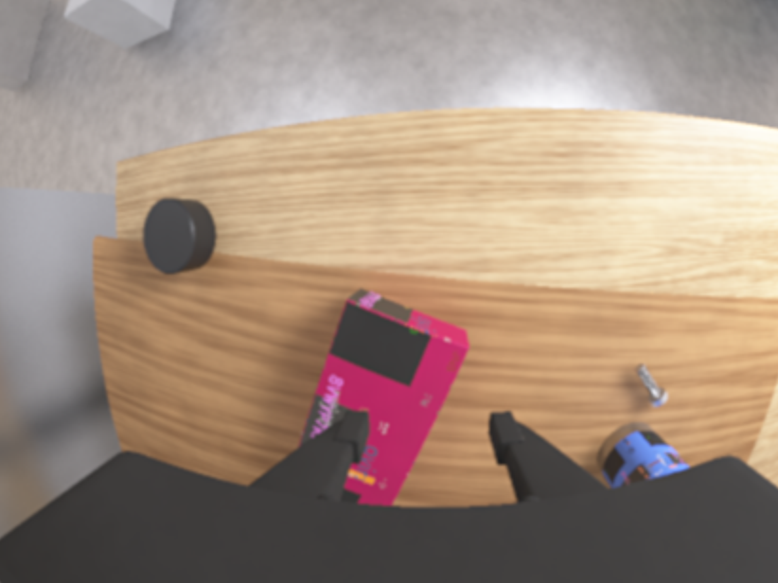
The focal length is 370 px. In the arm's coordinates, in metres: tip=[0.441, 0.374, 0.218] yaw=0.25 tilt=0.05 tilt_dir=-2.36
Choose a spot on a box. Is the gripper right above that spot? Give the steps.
Box: pixel (387, 383)
Spot straight below the gripper: (439, 314)
Error right in the image ≈ -0.030 m
Error up in the image ≈ -0.034 m
Image right, in the arm's axes = (cos(yaw), sin(yaw)) = (cos(0.25), sin(0.25)) = (0.969, 0.247)
Image up, in the arm's axes = (-sin(yaw), cos(yaw)) = (-0.247, 0.969)
Move = error right × image right + error up × image up = -0.030 × (0.969, 0.247) + (-0.034) × (-0.247, 0.969) = (-0.021, -0.040) m
New position = tip + move = (0.441, 0.374) + (-0.021, -0.040) = (0.420, 0.334) m
Distance to move = √((-0.021)² + (-0.040)²) = 0.045 m
Lined up (within 0.02 m)? 0.045 ≥ 0.02, so no
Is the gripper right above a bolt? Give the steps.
Bolt: pixel (650, 387)
Spot straight below the gripper: (439, 314)
Error right in the image ≈ 0.161 m
Error up in the image ≈ -0.059 m
Image right, in the arm's axes = (cos(yaw), sin(yaw)) = (cos(0.25), sin(0.25)) = (0.969, 0.247)
Image up, in the arm's axes = (-sin(yaw), cos(yaw)) = (-0.247, 0.969)
Move = error right × image right + error up × image up = 0.161 × (0.969, 0.247) + (-0.059) × (-0.247, 0.969) = (0.171, -0.017) m
New position = tip + move = (0.441, 0.374) + (0.171, -0.017) = (0.612, 0.357) m
Distance to move = √(0.171² + (-0.017)²) = 0.172 m
Lined up (within 0.02 m)? 0.172 ≥ 0.02, so no
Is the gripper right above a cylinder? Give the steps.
Cylinder: pixel (178, 235)
Spot straight below the gripper: (439, 314)
Error right in the image ≈ -0.182 m
Error up in the image ≈ 0.054 m
Image right, in the arm's axes = (cos(yaw), sin(yaw)) = (cos(0.25), sin(0.25)) = (0.969, 0.247)
Image up, in the arm's axes = (-sin(yaw), cos(yaw)) = (-0.247, 0.969)
Move = error right × image right + error up × image up = -0.182 × (0.969, 0.247) + 0.054 × (-0.247, 0.969) = (-0.190, 0.007) m
New position = tip + move = (0.441, 0.374) + (-0.190, 0.007) = (0.251, 0.381) m
Distance to move = √((-0.190)² + 0.007²) = 0.190 m
Lined up (within 0.02 m)? 0.190 ≥ 0.02, so no
